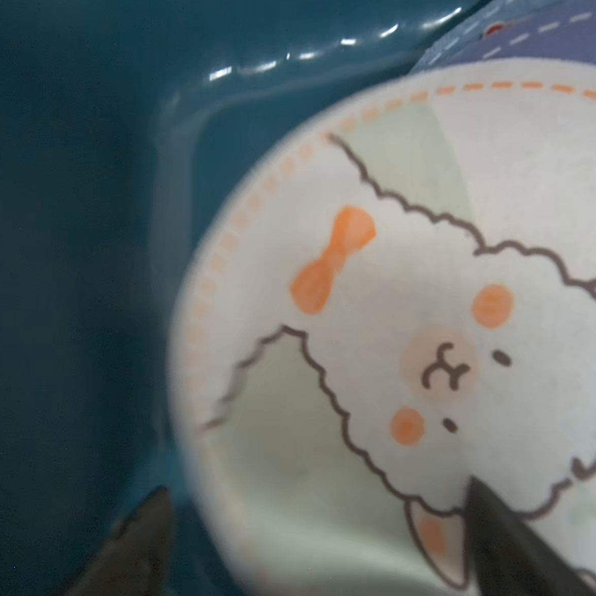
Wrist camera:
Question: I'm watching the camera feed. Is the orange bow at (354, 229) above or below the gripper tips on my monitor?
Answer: In the photo, the orange bow at (354, 229) is above the gripper tips.

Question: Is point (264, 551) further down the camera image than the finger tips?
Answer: Yes.

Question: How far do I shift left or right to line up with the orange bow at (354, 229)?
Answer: Probably 1 centimeter right.

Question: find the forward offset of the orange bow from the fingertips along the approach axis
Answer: Close to 4 centimeters.

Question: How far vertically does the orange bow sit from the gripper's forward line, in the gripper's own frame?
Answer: The orange bow is 6 centimeters up.

